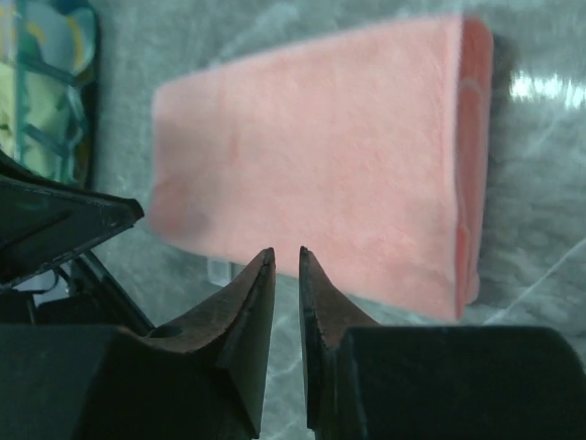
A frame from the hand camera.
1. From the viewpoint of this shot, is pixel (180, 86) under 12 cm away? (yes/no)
no
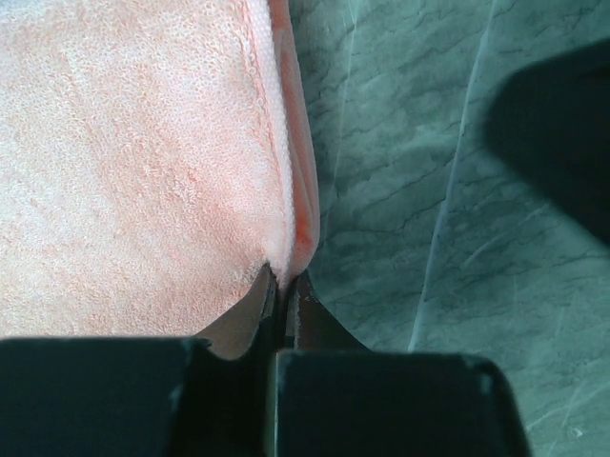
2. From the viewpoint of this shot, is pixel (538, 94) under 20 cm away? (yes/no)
yes
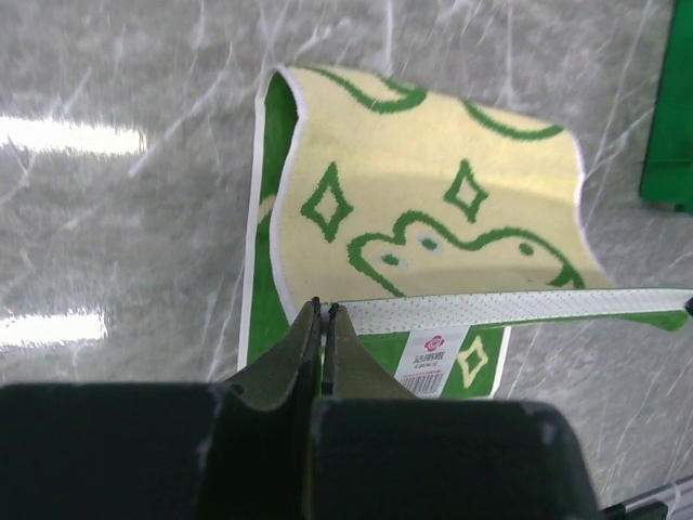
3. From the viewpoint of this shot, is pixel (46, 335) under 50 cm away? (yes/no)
yes
